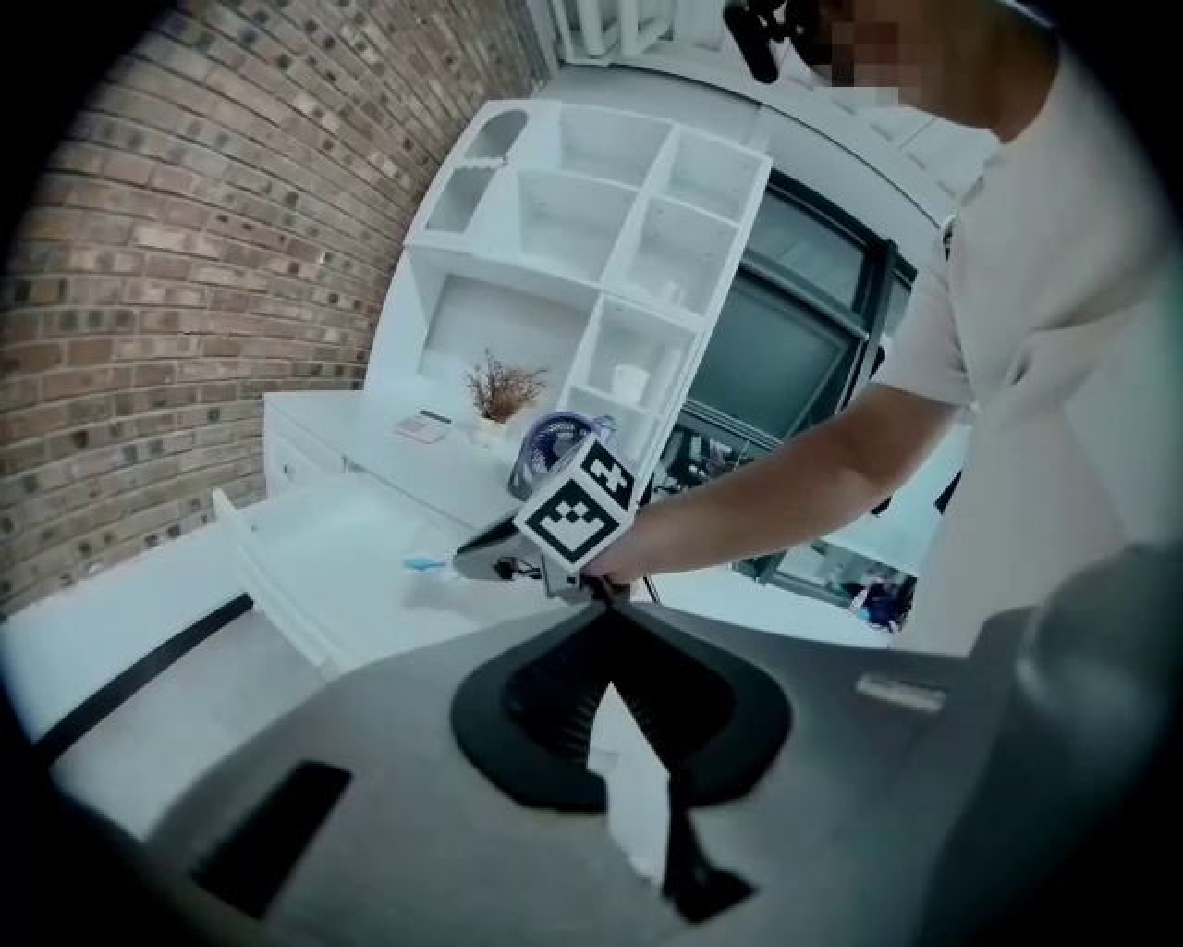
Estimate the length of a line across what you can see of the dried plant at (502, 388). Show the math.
True size: about 15.4 cm
Edges: (493, 421), (510, 366)
Apparent size = sqrt((510 - 493)^2 + (421 - 366)^2) = 58 px
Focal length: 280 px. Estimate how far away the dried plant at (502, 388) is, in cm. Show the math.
Depth = focal length * true size / apparent size = 280 * 15.4 / 58 = 74.3 cm
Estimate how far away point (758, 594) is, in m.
1.32
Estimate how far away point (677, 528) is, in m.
0.23
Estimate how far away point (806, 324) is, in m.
1.15
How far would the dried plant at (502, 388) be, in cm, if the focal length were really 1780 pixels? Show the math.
Depth = focal length * true size / apparent size = 1780 * 15.4 / 58 = 472.6 cm
